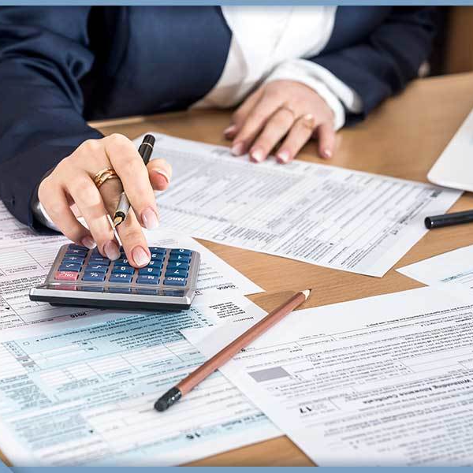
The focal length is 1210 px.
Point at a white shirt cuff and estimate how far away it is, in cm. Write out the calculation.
Pixel: (320, 87)
Edge pixels: (281, 63), (360, 110)
Apparent size = sqrt((360 - 281)**2 + (110 - 63)**2) = 92 px
Actual size ~ 9.6 cm
Distance = focal length * actual size / apparent size = 1210 * 9.6 / 92 = 126.3 cm
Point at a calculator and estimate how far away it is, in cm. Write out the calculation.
Pixel: (121, 280)
Edge pixels: (31, 289), (196, 278)
Apparent size = sqrt((196 - 31)**2 + (289 - 278)**2) = 165 px
Actual size ~ 11.9 cm
Distance = focal length * actual size / apparent size = 1210 * 11.9 / 165 = 87.3 cm
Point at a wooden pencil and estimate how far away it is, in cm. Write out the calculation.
Pixel: (229, 351)
Edge pixels: (154, 407), (310, 289)
Apparent size = sqrt((310 - 154)**2 + (407 - 289)**2) = 196 px
Actual size ~ 13.1 cm
Distance = focal length * actual size / apparent size = 1210 * 13.1 / 196 = 80.9 cm
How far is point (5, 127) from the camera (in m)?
1.082
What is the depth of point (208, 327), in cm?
85.2
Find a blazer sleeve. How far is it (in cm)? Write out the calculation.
Pixel: (26, 97)
Edge pixels: (12, 212), (39, 9)
Apparent size = sqrt((39 - 12)**2 + (212 - 9)**2) = 205 px
Actual size ~ 19.2 cm
Distance = focal length * actual size / apparent size = 1210 * 19.2 / 205 = 113.3 cm
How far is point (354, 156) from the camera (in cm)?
116.6
